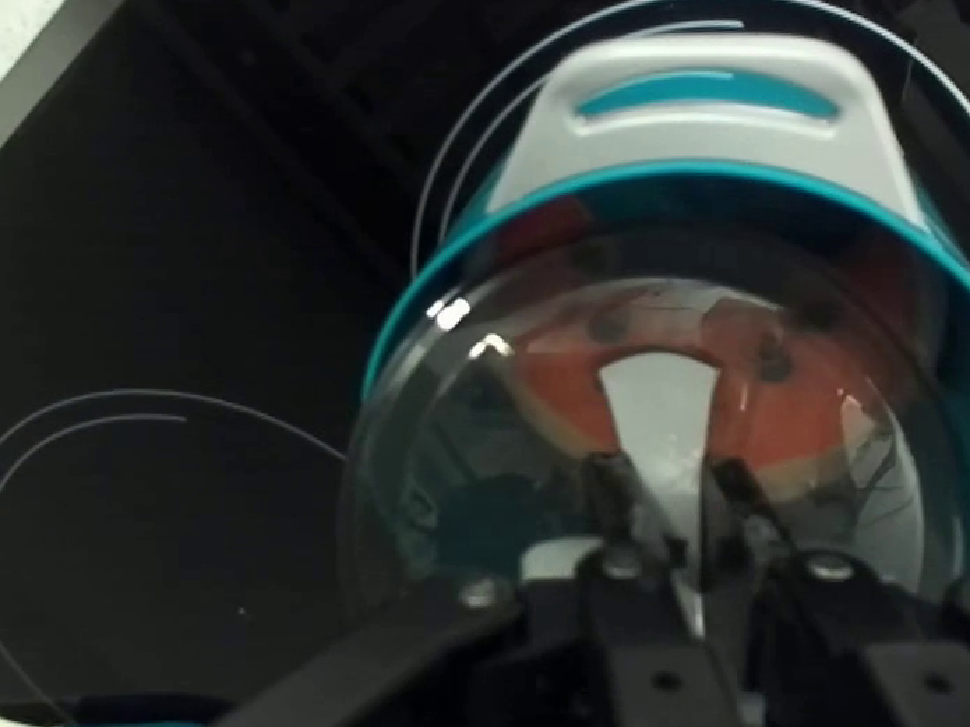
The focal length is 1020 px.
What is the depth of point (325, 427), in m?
0.29
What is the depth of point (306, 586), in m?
0.32
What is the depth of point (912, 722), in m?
0.09
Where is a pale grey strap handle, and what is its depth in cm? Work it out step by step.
Pixel: (843, 148)
Edge pixels: (526, 118), (894, 134)
Span in pixels = sqrt((894 - 526)**2 + (134 - 118)**2) = 368 px
Real span ~ 5.2 cm
Depth = focal length * real span / span in pixels = 1020 * 5.2 / 368 = 14.4 cm
